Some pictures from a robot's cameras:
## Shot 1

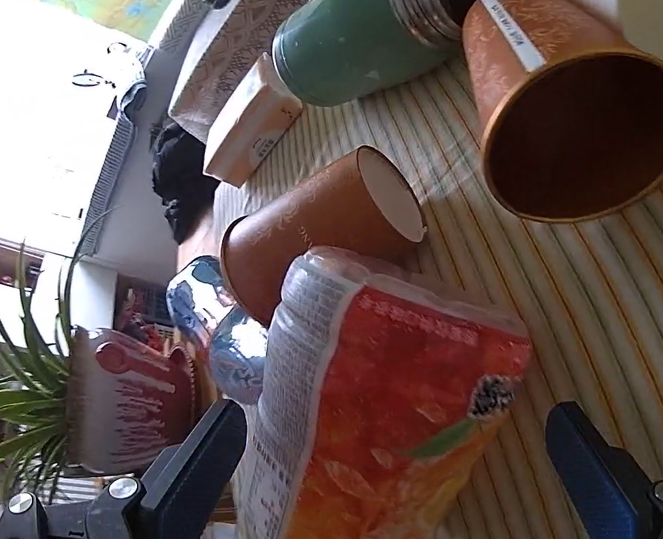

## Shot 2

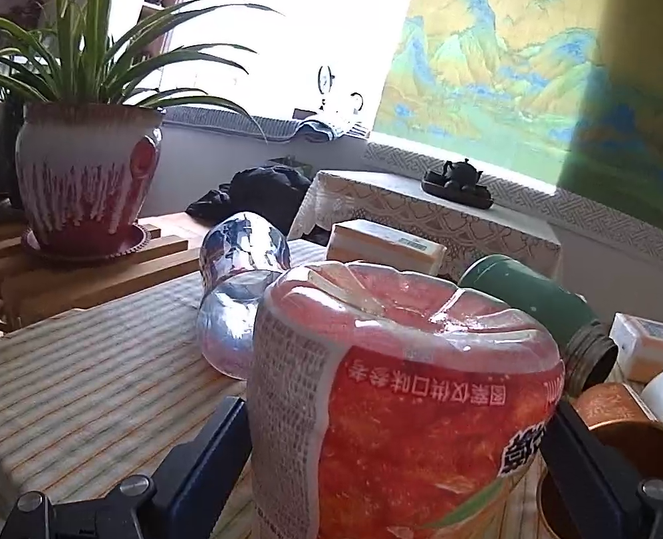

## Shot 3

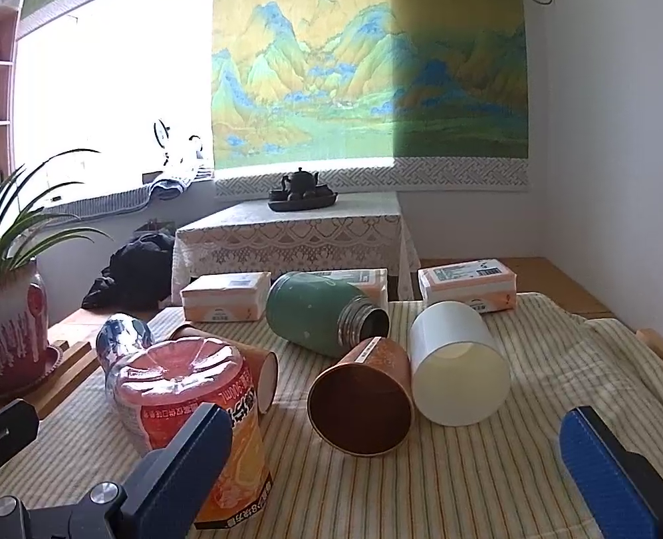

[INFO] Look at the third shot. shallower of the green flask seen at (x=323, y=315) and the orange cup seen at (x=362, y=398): The orange cup.
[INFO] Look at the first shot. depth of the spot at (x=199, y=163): 137.3cm.
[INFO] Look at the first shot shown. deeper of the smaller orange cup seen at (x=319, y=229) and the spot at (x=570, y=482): The smaller orange cup seen at (x=319, y=229).
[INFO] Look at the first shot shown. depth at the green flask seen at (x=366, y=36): 19.1cm.
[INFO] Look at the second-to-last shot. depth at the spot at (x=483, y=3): 144.0cm.
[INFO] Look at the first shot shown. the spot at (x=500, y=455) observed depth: 13.8cm.
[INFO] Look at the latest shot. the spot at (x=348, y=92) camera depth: 173.0cm.
